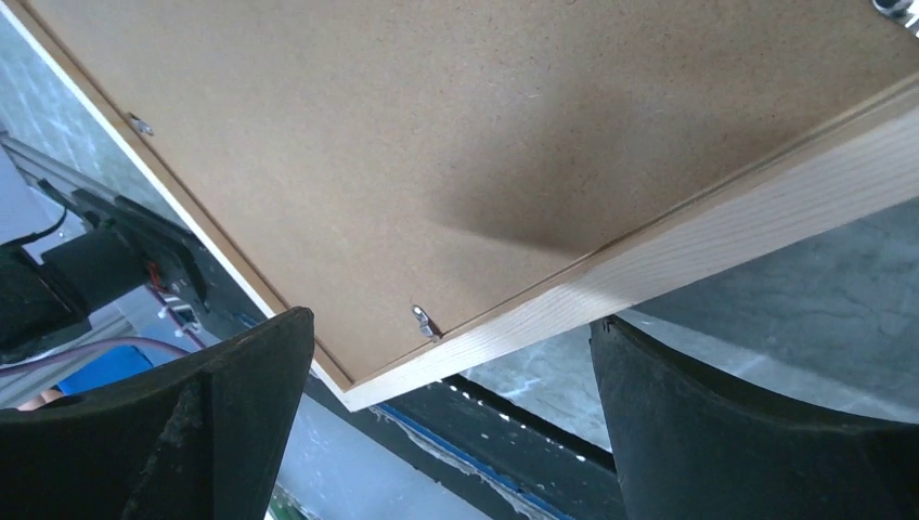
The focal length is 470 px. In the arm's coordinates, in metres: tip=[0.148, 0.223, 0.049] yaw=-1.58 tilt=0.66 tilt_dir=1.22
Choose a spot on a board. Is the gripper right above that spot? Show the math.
Board: at (502, 163)
Where the gripper would land: (504, 265)
Error right in the image ~ -0.002 m
Error up in the image ~ 0.040 m
Image right, in the arm's axes = (cos(yaw), sin(yaw)) = (cos(-1.58), sin(-1.58)) = (-0.009, -1.000)
Image up, in the arm's axes = (-sin(yaw), cos(yaw)) = (1.000, -0.009)
Move = error right * image right + error up * image up = -0.002 * (-0.009, -1.000) + 0.040 * (1.000, -0.009) = (0.040, 0.002) m
Goal = tip + move = (0.148, 0.223) + (0.040, 0.002) = (0.188, 0.225) m
Length of the move = sqrt(0.040**2 + 0.002**2) = 0.040 m
Lined up (within 0.02 m)? 0.040 >= 0.02, so no
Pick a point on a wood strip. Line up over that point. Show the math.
Wood strip: at (846, 173)
Where the gripper would land: (504, 265)
Error right in the image ~ 0.079 m
Error up in the image ~ 0.062 m
Image right, in the arm's axes = (cos(yaw), sin(yaw)) = (cos(-1.58), sin(-1.58)) = (-0.009, -1.000)
Image up, in the arm's axes = (-sin(yaw), cos(yaw)) = (1.000, -0.009)
Move = error right * image right + error up * image up = 0.079 * (-0.009, -1.000) + 0.062 * (1.000, -0.009) = (0.061, -0.080) m
Goal = tip + move = (0.148, 0.223) + (0.061, -0.080) = (0.209, 0.143) m
Length of the move = sqrt(0.061**2 + (-0.080)**2) = 0.101 m
Lined up before the move (within 0.02 m)? 0.101 >= 0.02, so no
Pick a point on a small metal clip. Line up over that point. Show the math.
Small metal clip: at (429, 329)
Where the gripper would land: (504, 265)
Error right in the image ~ -0.037 m
Error up in the image ~ -0.055 m
Image right, in the arm's axes = (cos(yaw), sin(yaw)) = (cos(-1.58), sin(-1.58)) = (-0.009, -1.000)
Image up, in the arm's axes = (-sin(yaw), cos(yaw)) = (1.000, -0.009)
Move = error right * image right + error up * image up = -0.037 * (-0.009, -1.000) + (-0.055) * (1.000, -0.009) = (-0.055, 0.037) m
Goal = tip + move = (0.148, 0.223) + (-0.055, 0.037) = (0.093, 0.260) m
Length of the move = sqrt((-0.055)**2 + 0.037**2) = 0.066 m
Lined up before the move (within 0.02 m)? 0.066 >= 0.02, so no
